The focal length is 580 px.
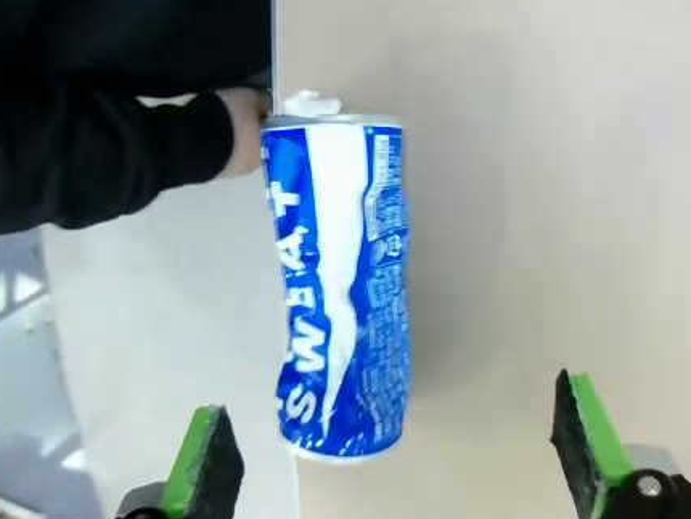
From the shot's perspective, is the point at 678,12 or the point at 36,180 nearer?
the point at 678,12

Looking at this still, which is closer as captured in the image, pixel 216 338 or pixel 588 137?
pixel 588 137

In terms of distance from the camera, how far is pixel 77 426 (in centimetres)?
151.9

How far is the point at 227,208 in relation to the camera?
1.22 meters

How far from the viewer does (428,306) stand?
23.6 centimetres

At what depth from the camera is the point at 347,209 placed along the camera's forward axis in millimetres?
187

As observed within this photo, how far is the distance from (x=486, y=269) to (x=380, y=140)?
0.241 ft

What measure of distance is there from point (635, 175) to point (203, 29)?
251mm

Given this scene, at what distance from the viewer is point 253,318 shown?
1.25 meters

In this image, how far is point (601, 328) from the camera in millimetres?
217

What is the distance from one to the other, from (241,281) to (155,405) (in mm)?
444

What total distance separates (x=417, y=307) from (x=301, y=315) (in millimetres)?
58

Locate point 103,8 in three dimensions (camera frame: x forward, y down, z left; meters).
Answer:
(0.257, -0.125, 0.123)

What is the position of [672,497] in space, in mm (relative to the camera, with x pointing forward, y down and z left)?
(86, 43, -58)

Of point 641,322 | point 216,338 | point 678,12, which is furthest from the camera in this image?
point 216,338

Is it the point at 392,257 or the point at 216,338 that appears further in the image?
the point at 216,338

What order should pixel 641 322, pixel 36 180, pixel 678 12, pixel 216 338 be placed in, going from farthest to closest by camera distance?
pixel 216 338 > pixel 36 180 > pixel 641 322 > pixel 678 12

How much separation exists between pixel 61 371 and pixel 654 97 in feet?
5.36

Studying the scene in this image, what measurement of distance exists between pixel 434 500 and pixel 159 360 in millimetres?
1219

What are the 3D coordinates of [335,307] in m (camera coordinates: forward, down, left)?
(0.195, 0.016, 0.004)

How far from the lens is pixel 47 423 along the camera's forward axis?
1.56 meters

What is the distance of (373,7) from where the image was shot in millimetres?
215

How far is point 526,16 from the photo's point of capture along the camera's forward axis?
0.20 m
